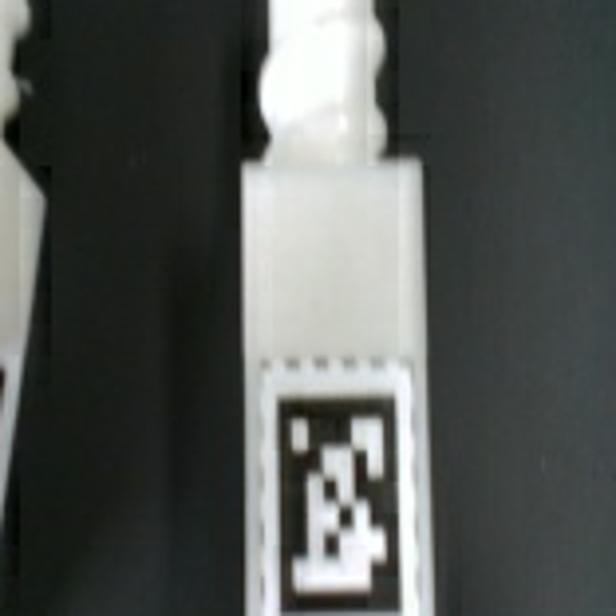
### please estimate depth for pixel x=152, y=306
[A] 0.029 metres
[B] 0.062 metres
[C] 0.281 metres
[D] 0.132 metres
D

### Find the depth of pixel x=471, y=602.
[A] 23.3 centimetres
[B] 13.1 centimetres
B

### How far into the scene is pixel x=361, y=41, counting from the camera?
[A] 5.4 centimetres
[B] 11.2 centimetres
B

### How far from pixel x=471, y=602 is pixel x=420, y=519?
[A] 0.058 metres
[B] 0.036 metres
B

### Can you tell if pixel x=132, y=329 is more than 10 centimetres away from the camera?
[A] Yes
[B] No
A

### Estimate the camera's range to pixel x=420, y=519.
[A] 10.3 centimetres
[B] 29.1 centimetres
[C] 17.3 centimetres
A

